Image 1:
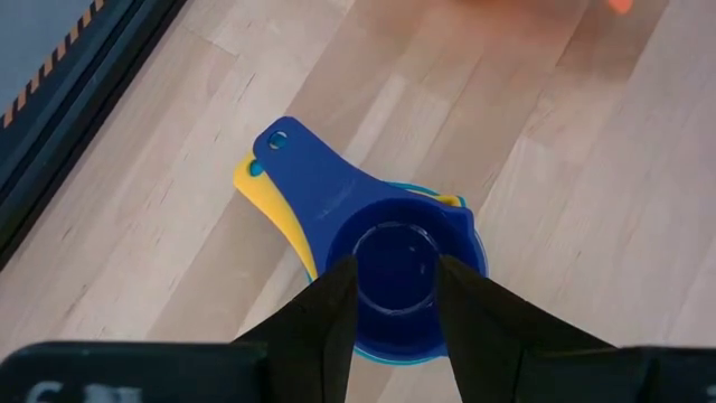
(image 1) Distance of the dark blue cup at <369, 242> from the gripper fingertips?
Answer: 7.7 cm, roughly.
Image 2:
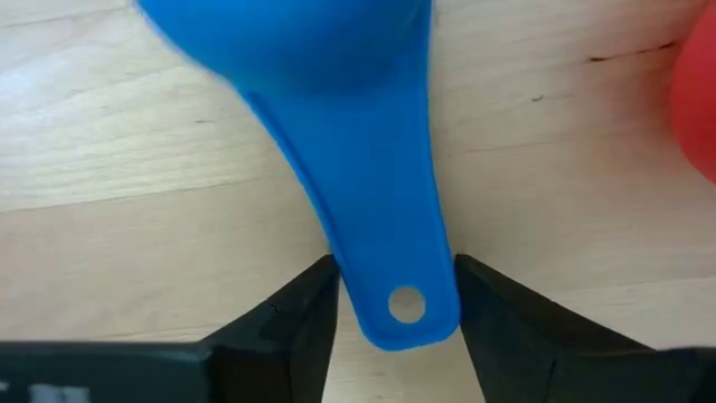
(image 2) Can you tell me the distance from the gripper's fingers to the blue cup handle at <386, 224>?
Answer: Approximately 1.6 cm.
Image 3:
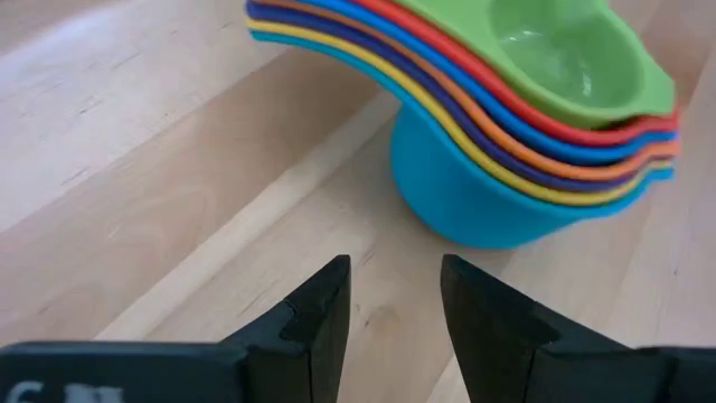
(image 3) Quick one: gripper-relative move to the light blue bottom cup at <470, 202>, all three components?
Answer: It's 2.5 cm to the right, 1.7 cm up and 1.3 cm forward.
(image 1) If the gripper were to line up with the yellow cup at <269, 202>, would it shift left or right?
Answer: I'm going with left.
